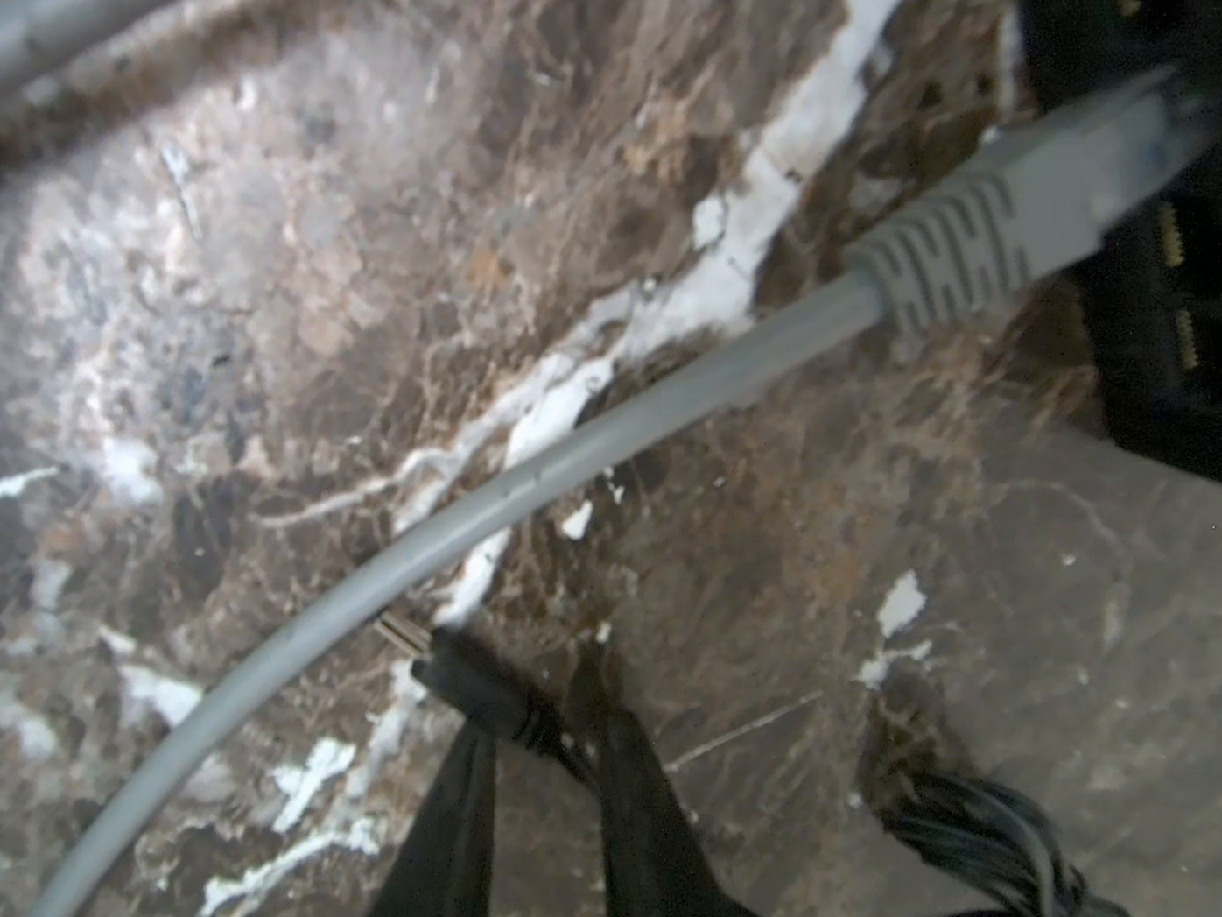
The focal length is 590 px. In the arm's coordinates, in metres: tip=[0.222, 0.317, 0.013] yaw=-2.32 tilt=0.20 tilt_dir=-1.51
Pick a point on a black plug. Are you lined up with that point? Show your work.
Black plug: at (481, 696)
Going straight down, the gripper lands at: (540, 731)
Gap right in the image ~ -0.009 m
Gap up in the image ~ 0.011 m
Image right, in the arm's axes = (cos(yaw), sin(yaw)) = (cos(-2.32), sin(-2.32)) = (-0.681, -0.732)
Image up, in the arm's axes = (-sin(yaw), cos(yaw)) = (0.732, -0.681)
Move = gap right * image right + gap up * image up = -0.009 * (-0.681, -0.732) + 0.011 * (0.732, -0.681) = (0.014, -0.001) m
Target = tip + move = (0.222, 0.317) + (0.014, -0.001) = (0.236, 0.316) m
Length of the move = sqrt(0.014**2 + (-0.001)**2) = 0.014 m
Lined up (within 0.02 m)? 0.014 < 0.02, so yes
